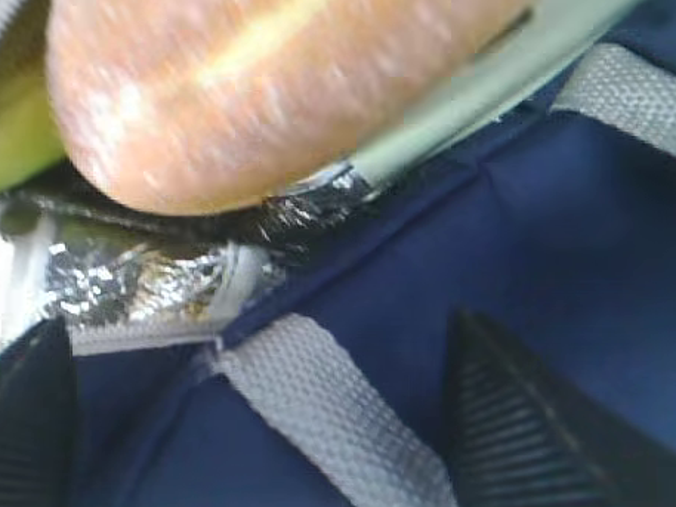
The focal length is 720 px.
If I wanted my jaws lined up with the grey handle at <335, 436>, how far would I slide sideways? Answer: right 1.1 cm
